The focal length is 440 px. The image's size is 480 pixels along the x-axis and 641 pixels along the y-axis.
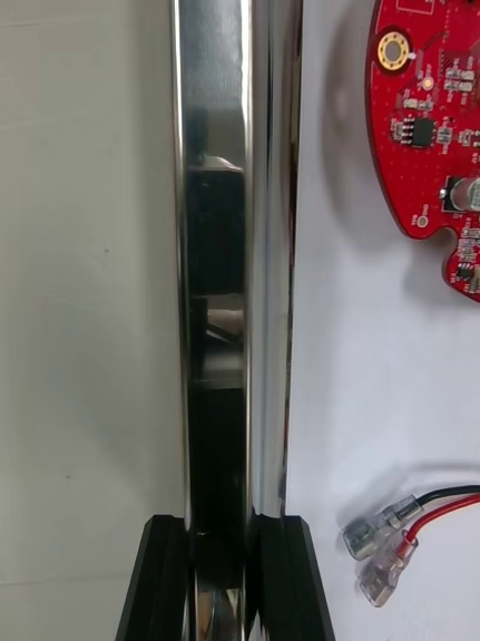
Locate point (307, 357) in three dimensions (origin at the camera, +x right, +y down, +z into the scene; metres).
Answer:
(0.016, 0.009, 0.104)

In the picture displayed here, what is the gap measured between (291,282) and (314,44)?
0.048 m

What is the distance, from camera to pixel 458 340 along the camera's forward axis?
0.107 m

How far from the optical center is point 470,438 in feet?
0.374

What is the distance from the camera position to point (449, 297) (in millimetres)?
104

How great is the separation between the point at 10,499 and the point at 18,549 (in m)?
0.015

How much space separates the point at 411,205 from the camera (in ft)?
0.288

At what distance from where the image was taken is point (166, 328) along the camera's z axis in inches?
3.91

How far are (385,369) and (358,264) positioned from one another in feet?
0.088

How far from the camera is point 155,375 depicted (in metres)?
0.102

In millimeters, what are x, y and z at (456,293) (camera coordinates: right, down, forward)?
(50, -6, 104)

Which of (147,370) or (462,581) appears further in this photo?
(462,581)

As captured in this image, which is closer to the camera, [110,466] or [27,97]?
[27,97]

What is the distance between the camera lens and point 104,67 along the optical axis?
3.28 inches

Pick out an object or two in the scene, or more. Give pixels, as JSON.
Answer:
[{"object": "circuit board", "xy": [442, 126]}]

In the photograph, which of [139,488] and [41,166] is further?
[139,488]

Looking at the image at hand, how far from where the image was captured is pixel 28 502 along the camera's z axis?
10.8 cm

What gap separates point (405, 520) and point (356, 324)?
57 millimetres
